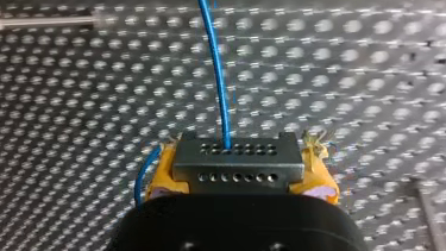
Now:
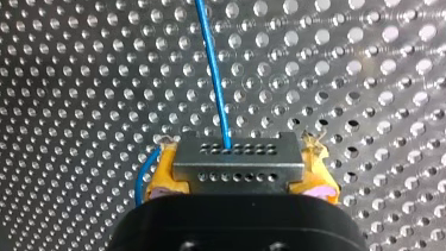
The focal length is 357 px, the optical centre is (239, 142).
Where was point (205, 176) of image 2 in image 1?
moved
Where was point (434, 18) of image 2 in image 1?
hidden
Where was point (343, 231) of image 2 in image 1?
on the gripper
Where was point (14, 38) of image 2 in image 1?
out of view
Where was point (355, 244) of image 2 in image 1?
on the gripper
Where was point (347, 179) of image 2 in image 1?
out of view
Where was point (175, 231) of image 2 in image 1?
on the gripper
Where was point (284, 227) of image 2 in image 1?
on the gripper
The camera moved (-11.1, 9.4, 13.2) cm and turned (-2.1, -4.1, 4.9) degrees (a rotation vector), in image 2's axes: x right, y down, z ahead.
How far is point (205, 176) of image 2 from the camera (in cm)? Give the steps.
Match in image 1: it moved, so can't triangulate
Depth by eye ≈ 12.5 cm
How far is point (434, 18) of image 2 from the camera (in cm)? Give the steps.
Match in image 1: hidden, so can't triangulate
Depth by eye ≈ 22.2 cm
